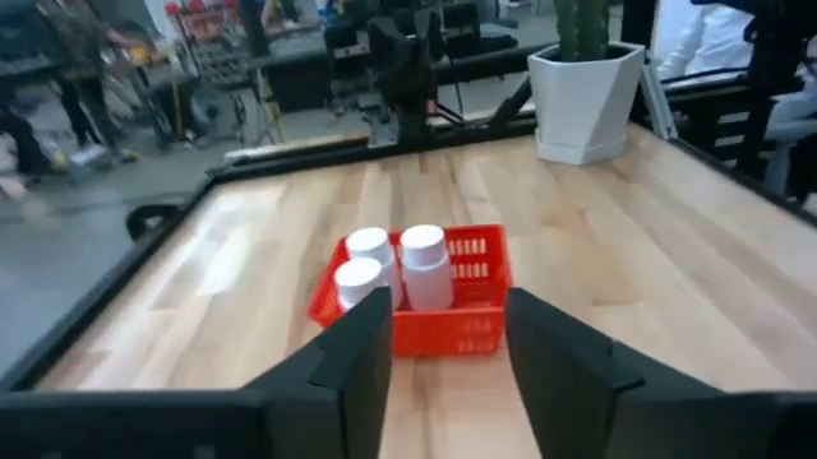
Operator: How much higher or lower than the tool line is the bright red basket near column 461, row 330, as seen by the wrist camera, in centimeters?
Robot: To bring the jaws onto the bright red basket vertically in the wrist view, the gripper should travel 10.6 cm down.
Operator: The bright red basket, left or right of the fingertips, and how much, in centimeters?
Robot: Measured left/right from the fingertips, the bright red basket sits 2.4 cm right.
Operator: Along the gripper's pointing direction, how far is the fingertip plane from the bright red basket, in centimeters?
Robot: Looking down the gripper's axis, the fingertips are behind the bright red basket by 15.1 cm.
